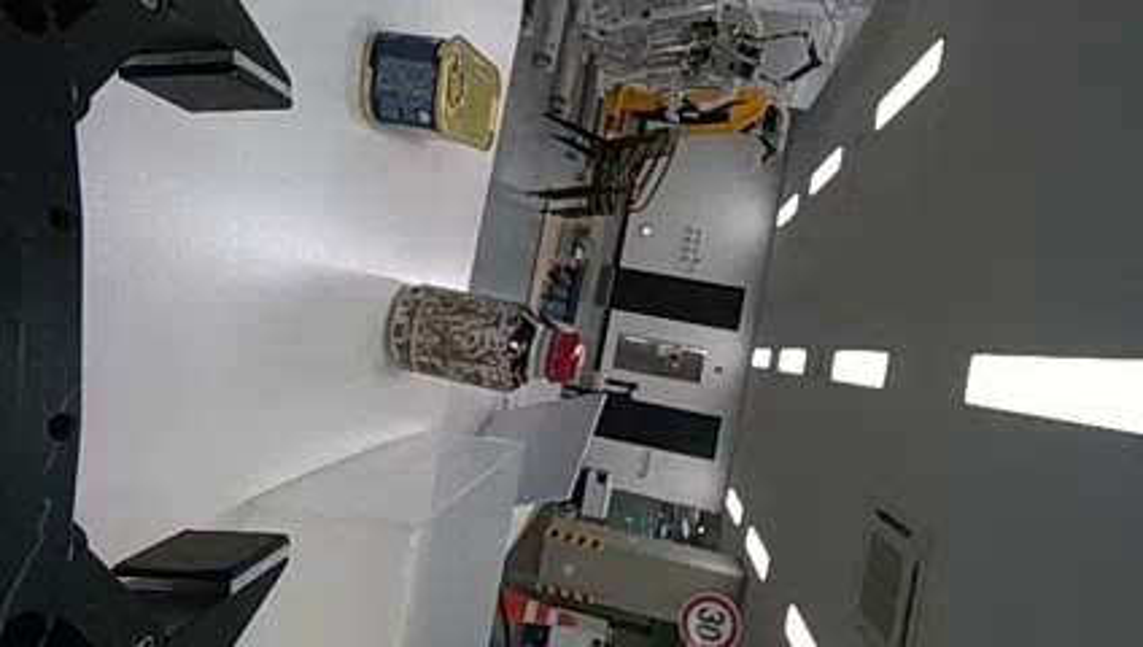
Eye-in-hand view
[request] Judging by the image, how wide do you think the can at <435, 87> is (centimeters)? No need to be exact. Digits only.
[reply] 5
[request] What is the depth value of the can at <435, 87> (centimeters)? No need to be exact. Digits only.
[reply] 31
